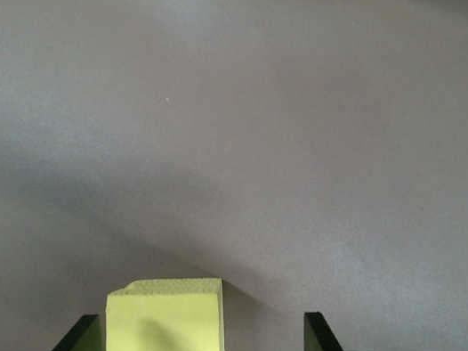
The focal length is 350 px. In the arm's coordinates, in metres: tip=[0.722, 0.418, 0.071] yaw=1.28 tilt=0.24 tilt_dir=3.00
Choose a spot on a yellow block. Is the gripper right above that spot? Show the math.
Yellow block: at (164, 323)
Going straight down, the gripper lands at: (206, 311)
Offset right in the picture ≈ -0.021 m
Offset up in the picture ≈ -0.006 m
Picture right, in the arm's axes = (cos(yaw), sin(yaw)) = (cos(1.28), sin(1.28)) = (0.287, 0.958)
Picture up, in the arm's axes = (-sin(yaw), cos(yaw)) = (-0.958, 0.287)
Move = offset right * picture right + offset up * picture up = -0.021 * (0.287, 0.958) + (-0.006) * (-0.958, 0.287) = (0.000, -0.022) m
Goal = tip + move = (0.722, 0.418) + (0.000, -0.022) = (0.722, 0.396) m
Distance to move = sqrt(0.000^2 + (-0.022)^2) = 0.022 m
Lined up (within 0.02 m)? 0.022 >= 0.02, so no
